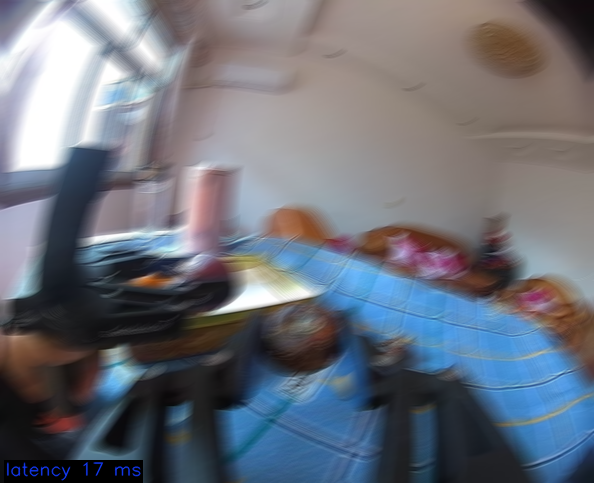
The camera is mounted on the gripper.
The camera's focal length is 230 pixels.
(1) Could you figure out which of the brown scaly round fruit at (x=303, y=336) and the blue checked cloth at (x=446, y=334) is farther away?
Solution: blue checked cloth
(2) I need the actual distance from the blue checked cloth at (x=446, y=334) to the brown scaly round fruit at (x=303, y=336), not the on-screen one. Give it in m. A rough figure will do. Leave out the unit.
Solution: 0.37
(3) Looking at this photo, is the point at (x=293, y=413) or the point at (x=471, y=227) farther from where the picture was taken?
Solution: point at (x=471, y=227)
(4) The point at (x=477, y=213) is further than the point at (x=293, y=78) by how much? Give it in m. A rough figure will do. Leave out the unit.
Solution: 0.96
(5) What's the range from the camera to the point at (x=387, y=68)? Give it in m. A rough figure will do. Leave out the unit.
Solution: 1.97
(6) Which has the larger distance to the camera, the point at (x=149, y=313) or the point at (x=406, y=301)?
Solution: point at (x=406, y=301)
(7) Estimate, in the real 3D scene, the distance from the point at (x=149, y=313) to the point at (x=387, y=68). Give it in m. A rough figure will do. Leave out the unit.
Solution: 3.24
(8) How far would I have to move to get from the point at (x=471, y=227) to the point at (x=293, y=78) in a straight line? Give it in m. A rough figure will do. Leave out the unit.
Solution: 3.62
